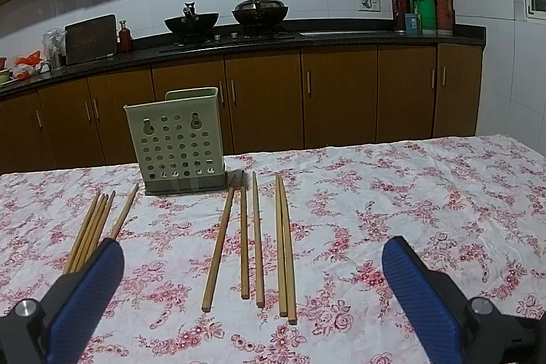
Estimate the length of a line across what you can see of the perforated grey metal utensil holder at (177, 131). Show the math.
Actual span ≈ 13.0 cm
Edge pixels: (134, 146), (221, 137)
Span in pixels = √((221 - 134)² + (146 - 137)²) = 87 px
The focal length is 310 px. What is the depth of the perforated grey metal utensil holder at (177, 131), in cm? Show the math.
Depth = focal length · actual span / span in pixels = 310 · 13.0 / 87 = 46.3 cm
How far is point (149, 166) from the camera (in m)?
0.458
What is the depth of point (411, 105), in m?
1.622
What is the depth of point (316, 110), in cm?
163.0
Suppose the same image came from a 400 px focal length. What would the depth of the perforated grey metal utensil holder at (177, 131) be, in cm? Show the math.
Depth = focal length · actual span / span in pixels = 400 · 13.0 / 87 = 59.8 cm
